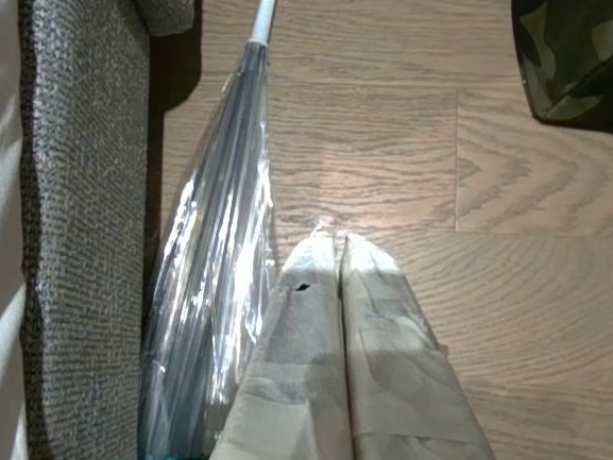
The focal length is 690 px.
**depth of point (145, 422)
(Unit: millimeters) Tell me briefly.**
From where the picture was taken, point (145, 422) is about 522 millimeters away.

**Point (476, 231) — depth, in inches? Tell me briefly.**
Point (476, 231) lies at roughly 24.6 inches from the camera.

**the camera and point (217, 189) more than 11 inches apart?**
Yes.

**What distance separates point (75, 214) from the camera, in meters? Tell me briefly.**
The z-distance from the camera to point (75, 214) is 0.327 meters.

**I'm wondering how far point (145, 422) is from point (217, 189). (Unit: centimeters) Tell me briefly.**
A straight line from point (217, 189) to point (145, 422) would be 20.8 centimeters long.

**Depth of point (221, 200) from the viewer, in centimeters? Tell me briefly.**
Point (221, 200) sits 60.0 centimeters from the camera.

